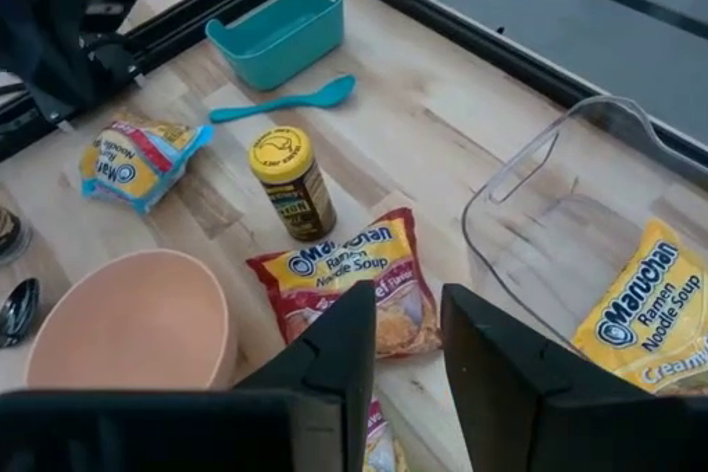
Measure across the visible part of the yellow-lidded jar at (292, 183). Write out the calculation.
Real span: about 4.5 cm
Opposite edges: (267, 192), (321, 174)
Apparent span = sqrt((321 - 267)^2 + (192 - 174)^2) = 57 px
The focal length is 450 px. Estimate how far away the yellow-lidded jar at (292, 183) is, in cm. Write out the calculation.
Depth = focal length * real span / apparent span = 450 * 4.5 / 57 = 35.5 cm
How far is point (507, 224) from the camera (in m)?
0.405
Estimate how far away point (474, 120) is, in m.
0.473
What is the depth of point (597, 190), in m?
0.409
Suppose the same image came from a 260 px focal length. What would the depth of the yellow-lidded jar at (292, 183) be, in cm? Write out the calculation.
Depth = focal length * real span / apparent span = 260 * 4.5 / 57 = 20.5 cm
